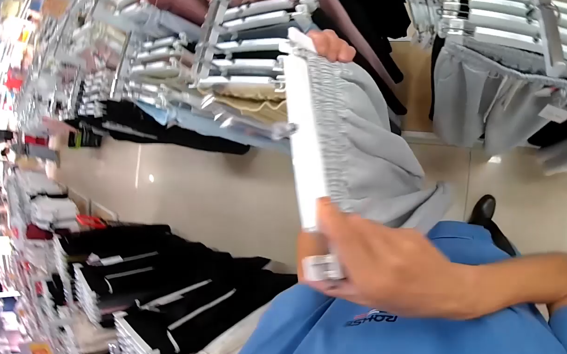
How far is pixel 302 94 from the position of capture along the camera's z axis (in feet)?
0.99

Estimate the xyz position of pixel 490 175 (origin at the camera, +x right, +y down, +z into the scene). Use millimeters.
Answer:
(1077, -1, 1219)

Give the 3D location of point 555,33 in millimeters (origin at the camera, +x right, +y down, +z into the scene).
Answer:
(300, -168, 180)

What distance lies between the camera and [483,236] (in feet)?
1.42

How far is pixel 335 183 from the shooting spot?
0.30m

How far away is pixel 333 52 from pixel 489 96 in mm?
458

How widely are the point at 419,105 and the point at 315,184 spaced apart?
1.21 meters

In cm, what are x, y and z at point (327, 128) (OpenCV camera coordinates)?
(4.8, -5.4, 31.3)

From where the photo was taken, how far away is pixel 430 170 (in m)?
1.32

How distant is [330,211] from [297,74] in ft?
0.53

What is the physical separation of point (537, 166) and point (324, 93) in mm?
1311

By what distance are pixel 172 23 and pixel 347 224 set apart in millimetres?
741

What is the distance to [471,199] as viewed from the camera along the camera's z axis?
4.112ft

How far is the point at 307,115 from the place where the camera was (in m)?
0.29

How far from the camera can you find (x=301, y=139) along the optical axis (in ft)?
0.91

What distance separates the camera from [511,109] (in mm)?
483

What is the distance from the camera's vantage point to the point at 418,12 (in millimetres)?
652
